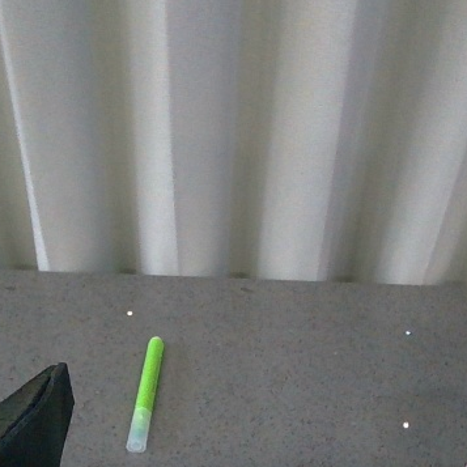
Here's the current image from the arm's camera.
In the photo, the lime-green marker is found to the left of the gripper.
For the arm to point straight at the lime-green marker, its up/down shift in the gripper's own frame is 0.259 meters down.
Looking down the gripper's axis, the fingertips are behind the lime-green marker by 0.232 meters.
